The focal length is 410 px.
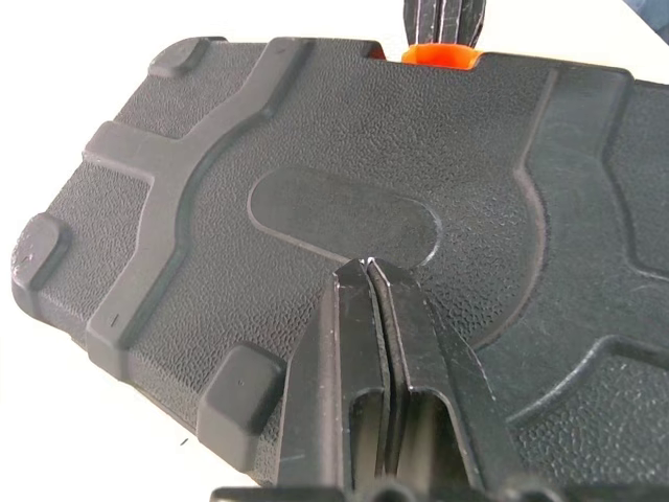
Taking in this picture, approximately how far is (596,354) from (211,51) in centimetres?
18.1

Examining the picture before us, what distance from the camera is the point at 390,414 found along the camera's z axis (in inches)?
2.45

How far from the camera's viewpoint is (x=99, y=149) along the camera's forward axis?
0.17 m

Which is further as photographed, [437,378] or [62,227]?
[62,227]

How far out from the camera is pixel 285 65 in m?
0.16

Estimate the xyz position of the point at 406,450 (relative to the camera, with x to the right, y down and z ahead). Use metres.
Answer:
(0.011, 0.030, 0.064)

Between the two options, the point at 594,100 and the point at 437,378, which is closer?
the point at 437,378

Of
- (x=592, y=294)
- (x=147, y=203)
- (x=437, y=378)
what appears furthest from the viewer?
(x=147, y=203)

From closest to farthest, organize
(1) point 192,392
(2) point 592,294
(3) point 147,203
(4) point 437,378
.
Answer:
1. (4) point 437,378
2. (2) point 592,294
3. (1) point 192,392
4. (3) point 147,203

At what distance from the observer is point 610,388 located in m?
0.09

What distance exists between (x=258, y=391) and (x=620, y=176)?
0.11 meters

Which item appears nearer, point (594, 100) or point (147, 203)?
point (594, 100)

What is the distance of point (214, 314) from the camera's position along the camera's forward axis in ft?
0.40

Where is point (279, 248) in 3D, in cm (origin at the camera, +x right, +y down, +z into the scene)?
(-1.7, -0.1, 12.6)

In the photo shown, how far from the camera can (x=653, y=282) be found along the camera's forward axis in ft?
0.31

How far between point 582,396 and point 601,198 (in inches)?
2.07

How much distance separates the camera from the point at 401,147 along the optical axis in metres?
0.13

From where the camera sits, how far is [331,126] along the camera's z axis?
140mm

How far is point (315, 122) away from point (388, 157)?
0.03 metres

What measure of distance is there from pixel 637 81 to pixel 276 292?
0.12 meters

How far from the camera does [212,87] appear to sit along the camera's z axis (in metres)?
0.16

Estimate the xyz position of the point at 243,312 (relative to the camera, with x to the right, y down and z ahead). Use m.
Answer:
(-0.026, 0.017, 0.119)

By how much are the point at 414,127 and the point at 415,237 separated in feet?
0.13
